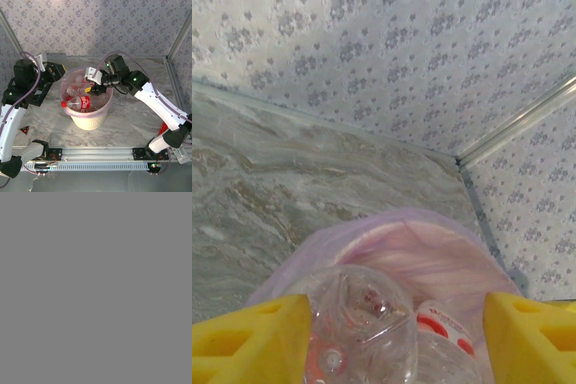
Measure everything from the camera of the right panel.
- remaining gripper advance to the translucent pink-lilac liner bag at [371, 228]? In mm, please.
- 125 mm
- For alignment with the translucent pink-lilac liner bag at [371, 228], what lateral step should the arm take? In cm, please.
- 1.7 cm to the left
